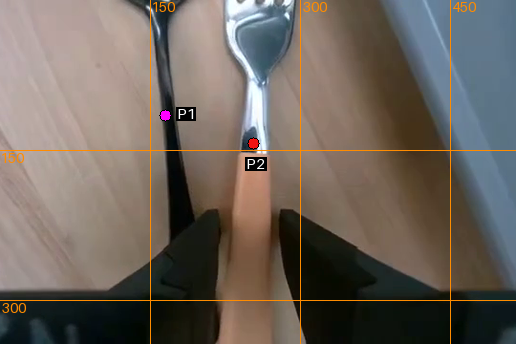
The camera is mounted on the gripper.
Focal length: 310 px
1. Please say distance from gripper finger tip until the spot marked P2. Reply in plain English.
The fingertips are 3.0 centimeters from the spot marked P2.
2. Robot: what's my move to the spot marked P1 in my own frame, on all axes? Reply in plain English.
2.8 centimeters to the left, 3.8 centimeters up and 0.1 centimeters forward, relative to the hand.
